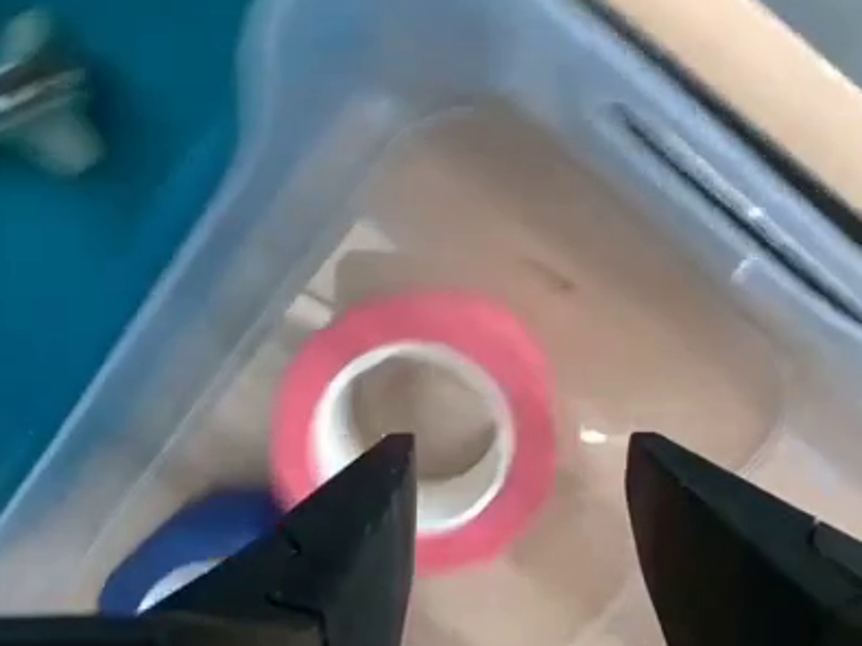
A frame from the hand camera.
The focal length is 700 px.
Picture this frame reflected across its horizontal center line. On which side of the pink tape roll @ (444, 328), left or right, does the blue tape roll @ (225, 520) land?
left
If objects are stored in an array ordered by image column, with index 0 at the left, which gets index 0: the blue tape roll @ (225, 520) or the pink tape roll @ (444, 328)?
the blue tape roll
